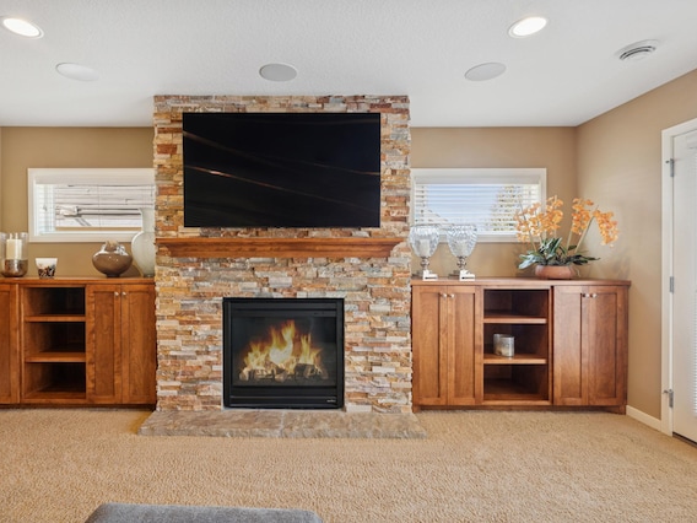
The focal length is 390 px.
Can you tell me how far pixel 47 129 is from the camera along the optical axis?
3.51m

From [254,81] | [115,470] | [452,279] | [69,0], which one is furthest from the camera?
[452,279]

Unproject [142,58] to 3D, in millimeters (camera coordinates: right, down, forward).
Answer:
(-1248, -1231, 2319)

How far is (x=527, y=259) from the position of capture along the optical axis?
3.43 meters

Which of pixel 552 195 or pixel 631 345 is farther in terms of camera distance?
pixel 552 195

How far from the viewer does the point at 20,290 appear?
297cm

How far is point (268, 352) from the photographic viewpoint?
3.03 m

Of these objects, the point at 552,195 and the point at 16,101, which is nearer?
the point at 16,101

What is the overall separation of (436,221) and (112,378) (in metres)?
3.07

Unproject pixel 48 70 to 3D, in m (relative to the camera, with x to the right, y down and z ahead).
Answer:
(-1.94, -1.23, 2.44)

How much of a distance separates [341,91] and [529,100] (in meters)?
1.47

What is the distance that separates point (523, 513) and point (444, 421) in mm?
1050

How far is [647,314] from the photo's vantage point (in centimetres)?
295

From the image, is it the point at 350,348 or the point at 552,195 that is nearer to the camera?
the point at 350,348

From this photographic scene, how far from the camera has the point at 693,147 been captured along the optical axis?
260 centimetres

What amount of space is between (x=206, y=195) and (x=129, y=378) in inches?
61.4

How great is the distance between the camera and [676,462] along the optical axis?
2.40 metres

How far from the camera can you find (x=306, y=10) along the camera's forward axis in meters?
1.91

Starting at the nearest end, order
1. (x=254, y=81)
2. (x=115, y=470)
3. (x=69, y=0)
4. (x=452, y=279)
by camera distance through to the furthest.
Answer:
(x=69, y=0), (x=115, y=470), (x=254, y=81), (x=452, y=279)

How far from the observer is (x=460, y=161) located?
3.71 meters

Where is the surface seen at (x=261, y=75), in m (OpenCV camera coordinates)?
(-0.57, -1.23, 2.56)

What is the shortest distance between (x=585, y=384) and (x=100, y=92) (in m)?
4.28

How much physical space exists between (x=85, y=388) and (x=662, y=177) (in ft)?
15.4
